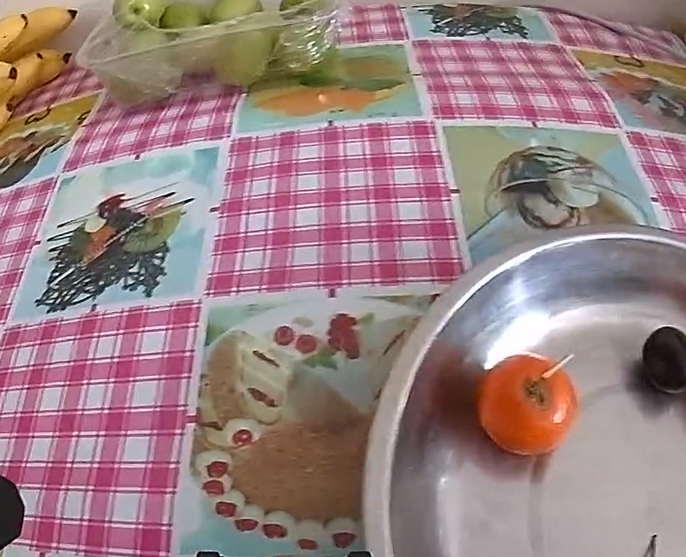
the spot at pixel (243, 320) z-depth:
0.238 metres
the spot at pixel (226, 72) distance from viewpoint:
0.348 metres
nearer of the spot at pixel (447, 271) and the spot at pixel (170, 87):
the spot at pixel (447, 271)
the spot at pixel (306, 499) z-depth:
0.186 metres
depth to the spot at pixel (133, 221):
0.293 metres
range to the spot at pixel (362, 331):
0.229 metres
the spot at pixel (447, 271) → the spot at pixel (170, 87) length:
0.235 metres
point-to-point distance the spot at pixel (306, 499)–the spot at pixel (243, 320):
0.087 metres
